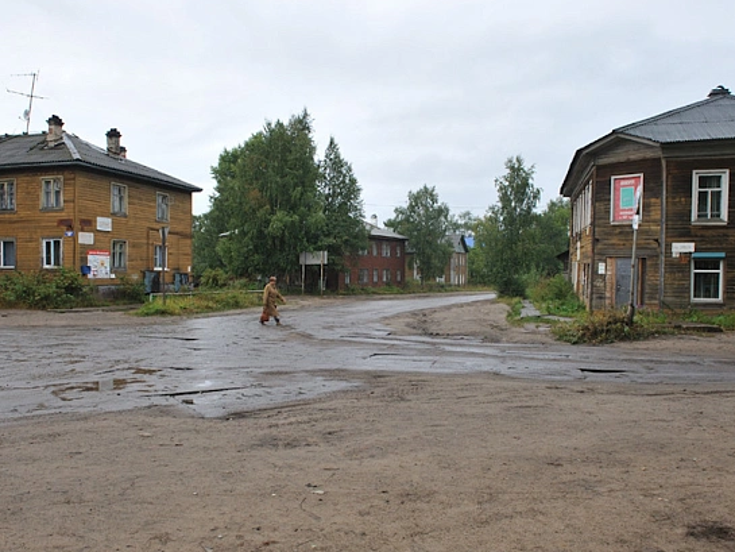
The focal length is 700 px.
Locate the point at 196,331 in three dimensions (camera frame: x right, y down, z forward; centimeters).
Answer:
(-521, 168, 2125)

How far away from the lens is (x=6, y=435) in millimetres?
7171

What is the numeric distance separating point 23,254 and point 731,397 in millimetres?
31843

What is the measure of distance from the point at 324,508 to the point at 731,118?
85.9 feet

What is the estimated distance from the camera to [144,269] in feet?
120

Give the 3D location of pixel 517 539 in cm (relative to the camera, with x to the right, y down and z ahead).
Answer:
(96, 168, 447)

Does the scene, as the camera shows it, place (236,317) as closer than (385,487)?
No

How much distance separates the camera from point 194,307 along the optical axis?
29.9 m

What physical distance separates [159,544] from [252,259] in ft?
160

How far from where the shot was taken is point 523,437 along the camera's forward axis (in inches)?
285

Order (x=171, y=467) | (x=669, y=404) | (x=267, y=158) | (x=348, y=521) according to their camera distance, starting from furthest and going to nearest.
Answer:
(x=267, y=158)
(x=669, y=404)
(x=171, y=467)
(x=348, y=521)

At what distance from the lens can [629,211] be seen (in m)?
25.6

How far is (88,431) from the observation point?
24.2 feet

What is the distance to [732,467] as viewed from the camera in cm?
618

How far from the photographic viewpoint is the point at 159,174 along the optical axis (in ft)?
127

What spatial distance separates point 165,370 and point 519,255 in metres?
41.6

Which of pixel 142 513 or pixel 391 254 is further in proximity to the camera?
pixel 391 254

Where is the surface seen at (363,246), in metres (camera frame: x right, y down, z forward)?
(-0.35, -2.47, 58.73)

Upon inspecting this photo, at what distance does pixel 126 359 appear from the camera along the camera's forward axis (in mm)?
13959

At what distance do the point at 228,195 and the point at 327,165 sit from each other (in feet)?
30.7

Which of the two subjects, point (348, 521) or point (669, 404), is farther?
point (669, 404)

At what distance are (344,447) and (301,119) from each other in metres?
50.6

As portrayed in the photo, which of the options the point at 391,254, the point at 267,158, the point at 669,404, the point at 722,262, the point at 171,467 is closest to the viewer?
the point at 171,467
